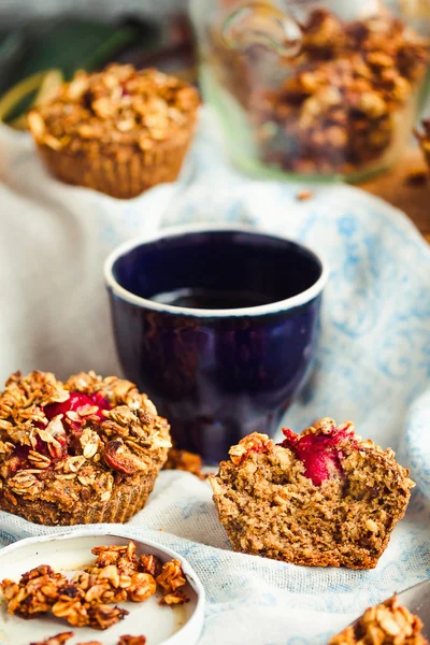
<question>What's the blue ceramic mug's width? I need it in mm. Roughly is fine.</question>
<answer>I'd put it at 84 mm.</answer>
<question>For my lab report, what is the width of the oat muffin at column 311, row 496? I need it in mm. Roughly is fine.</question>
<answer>About 66 mm, judging by the image.</answer>
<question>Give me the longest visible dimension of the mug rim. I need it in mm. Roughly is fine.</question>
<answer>85 mm, roughly.</answer>
